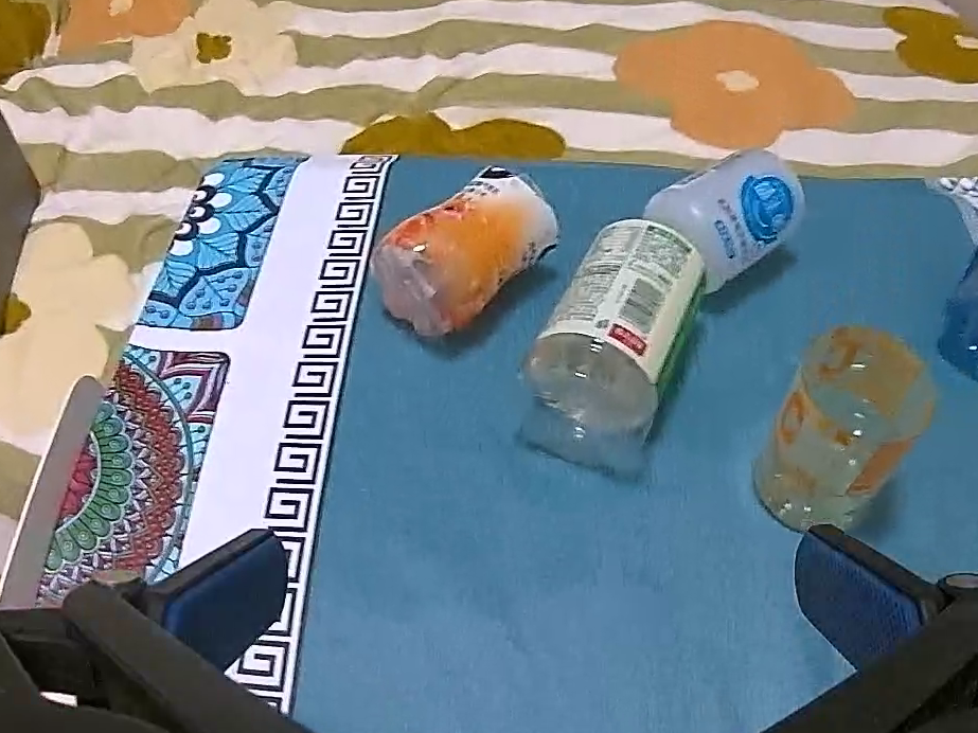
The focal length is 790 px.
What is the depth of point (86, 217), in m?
0.743
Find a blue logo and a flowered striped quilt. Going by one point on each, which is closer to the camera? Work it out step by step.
Blue logo: pixel (765, 195), depth ~ 40.0 cm
Flowered striped quilt: pixel (135, 52), depth ~ 94.5 cm
Comparison: 40.0 < 94.5
Answer: blue logo
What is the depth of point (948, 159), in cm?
79.6
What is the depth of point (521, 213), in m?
0.395
